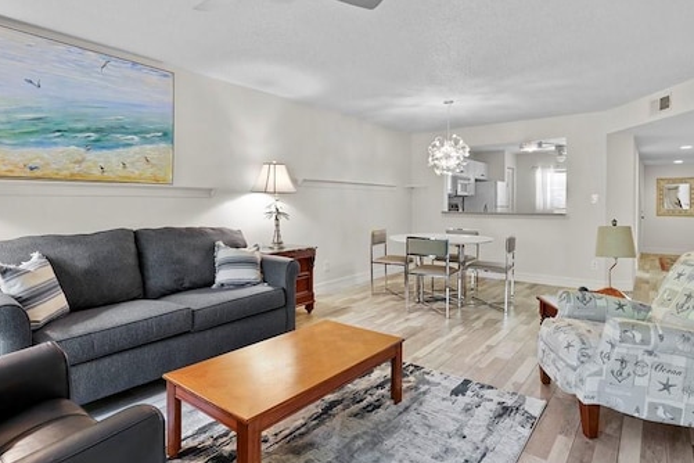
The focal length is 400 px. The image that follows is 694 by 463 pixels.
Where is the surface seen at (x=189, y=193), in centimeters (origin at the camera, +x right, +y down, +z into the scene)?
(-147, -36, 361)

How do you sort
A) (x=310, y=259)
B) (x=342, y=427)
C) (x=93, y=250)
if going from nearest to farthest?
(x=342, y=427), (x=93, y=250), (x=310, y=259)

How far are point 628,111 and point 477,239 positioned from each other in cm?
241

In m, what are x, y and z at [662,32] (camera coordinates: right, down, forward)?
(2.13, -1.36, 2.82)

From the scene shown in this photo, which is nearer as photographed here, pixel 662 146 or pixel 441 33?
pixel 441 33

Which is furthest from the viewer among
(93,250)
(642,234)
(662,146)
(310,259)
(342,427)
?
(642,234)

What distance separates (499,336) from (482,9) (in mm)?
2559

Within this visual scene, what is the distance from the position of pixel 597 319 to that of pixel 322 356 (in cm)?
166

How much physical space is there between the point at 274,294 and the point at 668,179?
964 centimetres

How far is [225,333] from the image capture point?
271 centimetres

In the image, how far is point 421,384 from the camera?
8.64 feet

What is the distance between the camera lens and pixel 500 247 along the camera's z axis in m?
6.17

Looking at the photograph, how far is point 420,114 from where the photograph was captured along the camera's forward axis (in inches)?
208

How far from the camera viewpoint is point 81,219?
2.91 m

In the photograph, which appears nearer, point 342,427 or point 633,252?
point 342,427

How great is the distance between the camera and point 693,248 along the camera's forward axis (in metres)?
9.01

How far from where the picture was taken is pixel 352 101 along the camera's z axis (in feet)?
15.2

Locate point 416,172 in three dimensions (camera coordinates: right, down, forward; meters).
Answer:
(1.14, -1.00, 6.79)

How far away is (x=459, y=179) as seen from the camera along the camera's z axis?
6.92 meters

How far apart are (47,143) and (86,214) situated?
1.88ft

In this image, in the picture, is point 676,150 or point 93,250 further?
point 676,150

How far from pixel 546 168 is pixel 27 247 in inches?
306

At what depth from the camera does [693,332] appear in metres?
1.96
